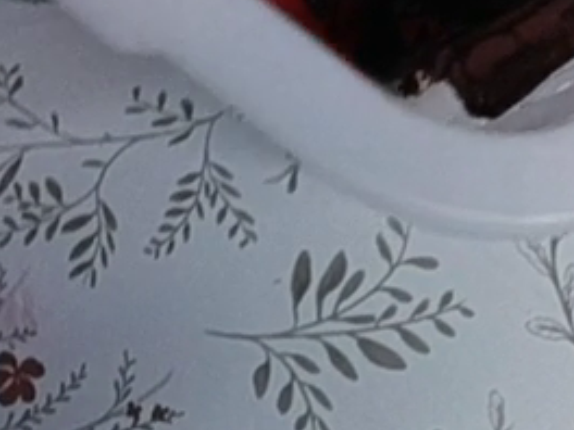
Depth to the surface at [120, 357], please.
I'd estimate 18.0 centimetres.
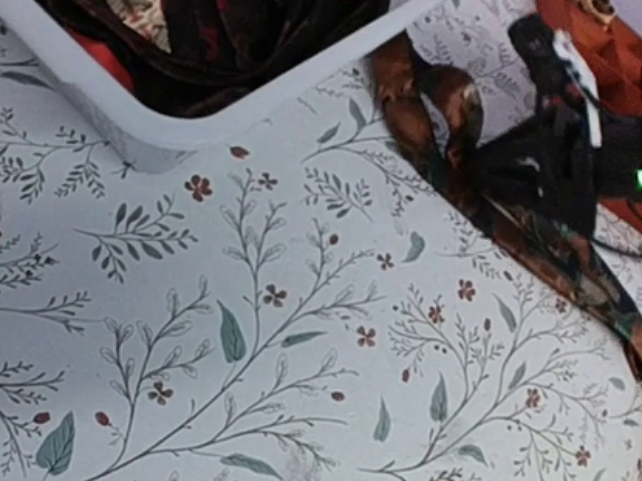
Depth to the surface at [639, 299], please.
I'd estimate 46.4 centimetres.
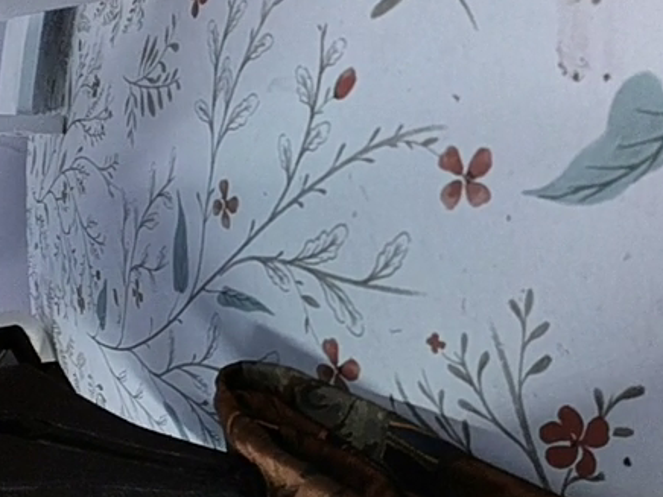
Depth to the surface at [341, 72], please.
I'd estimate 11.2 centimetres.
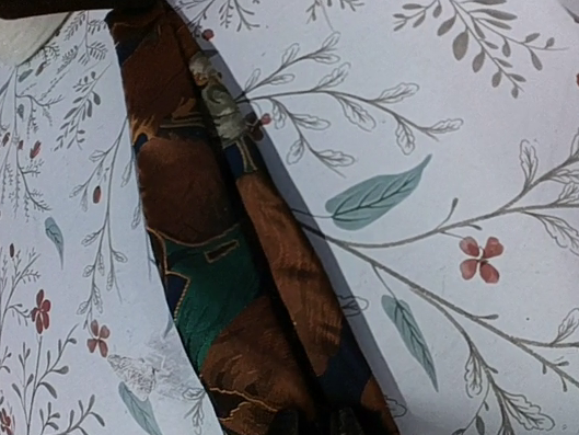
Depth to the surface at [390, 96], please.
I'd estimate 11.6 centimetres.
